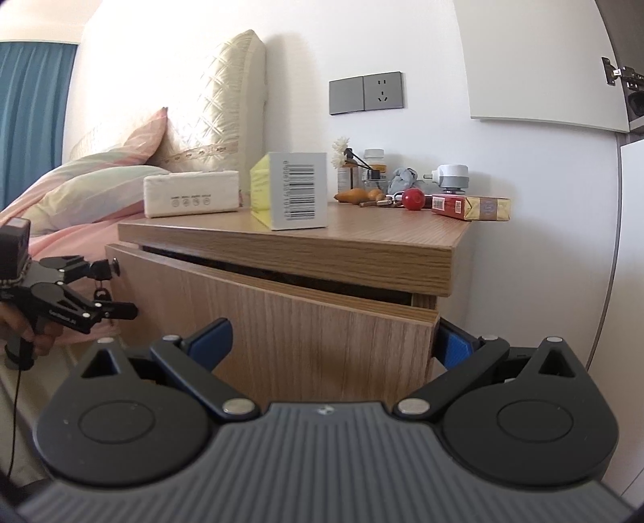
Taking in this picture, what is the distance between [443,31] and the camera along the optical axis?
1.574 feet

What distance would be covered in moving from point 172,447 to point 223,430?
11 mm

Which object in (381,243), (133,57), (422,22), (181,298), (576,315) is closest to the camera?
(381,243)

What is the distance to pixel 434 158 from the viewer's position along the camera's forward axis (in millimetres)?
561

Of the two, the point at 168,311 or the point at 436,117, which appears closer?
the point at 168,311

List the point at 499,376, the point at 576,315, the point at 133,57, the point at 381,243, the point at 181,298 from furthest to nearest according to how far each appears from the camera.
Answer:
1. the point at 133,57
2. the point at 576,315
3. the point at 181,298
4. the point at 381,243
5. the point at 499,376

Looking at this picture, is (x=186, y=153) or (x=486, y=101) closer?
(x=486, y=101)

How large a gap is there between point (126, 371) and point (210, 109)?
73.7 centimetres

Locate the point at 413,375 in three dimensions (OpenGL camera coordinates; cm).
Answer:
(3.3, -4.8, -10.3)

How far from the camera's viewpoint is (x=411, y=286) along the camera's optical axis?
0.480ft

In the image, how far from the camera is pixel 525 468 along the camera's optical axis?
0.03 meters

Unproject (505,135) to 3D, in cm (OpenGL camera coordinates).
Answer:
(34.6, 22.0, -47.7)

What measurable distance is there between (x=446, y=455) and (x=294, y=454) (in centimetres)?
2.8

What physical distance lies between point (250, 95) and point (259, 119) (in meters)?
0.07

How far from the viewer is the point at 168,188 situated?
1.184 feet

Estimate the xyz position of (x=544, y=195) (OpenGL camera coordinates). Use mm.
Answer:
(419, 103, -461)

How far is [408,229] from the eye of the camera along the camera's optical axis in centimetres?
19.6

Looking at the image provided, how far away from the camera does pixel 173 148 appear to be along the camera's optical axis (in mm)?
724

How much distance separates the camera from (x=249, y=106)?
668 mm

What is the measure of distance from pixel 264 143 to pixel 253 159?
74 mm

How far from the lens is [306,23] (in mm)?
626

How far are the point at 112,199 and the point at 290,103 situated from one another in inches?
18.95

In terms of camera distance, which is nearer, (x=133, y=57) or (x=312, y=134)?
(x=312, y=134)
